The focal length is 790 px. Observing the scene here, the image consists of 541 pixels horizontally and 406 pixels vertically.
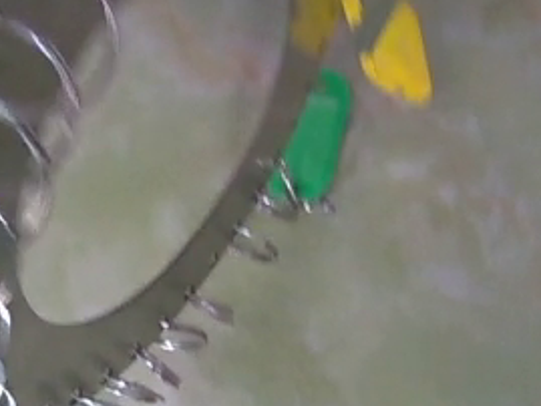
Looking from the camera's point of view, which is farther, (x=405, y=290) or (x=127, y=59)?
(x=127, y=59)

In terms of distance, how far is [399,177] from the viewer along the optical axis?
24.6cm

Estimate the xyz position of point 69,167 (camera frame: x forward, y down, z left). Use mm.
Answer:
(270, -12, 69)

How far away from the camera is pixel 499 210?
237mm

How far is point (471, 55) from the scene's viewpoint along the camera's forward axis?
0.258 m

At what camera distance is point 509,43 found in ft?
0.842

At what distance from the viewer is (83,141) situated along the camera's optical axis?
27.3 centimetres

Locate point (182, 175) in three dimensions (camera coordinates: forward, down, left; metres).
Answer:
(0.261, -0.009, 0.029)

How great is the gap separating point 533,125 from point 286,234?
0.279ft

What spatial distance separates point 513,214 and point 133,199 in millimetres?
121

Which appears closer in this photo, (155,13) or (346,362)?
(346,362)

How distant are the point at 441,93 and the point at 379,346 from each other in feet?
0.279

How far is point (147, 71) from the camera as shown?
0.914ft

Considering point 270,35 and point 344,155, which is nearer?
point 344,155

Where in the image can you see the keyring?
(135, 151)

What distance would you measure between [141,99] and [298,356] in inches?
4.19

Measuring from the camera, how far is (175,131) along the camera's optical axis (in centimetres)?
26.7

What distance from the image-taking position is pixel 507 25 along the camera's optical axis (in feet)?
0.851
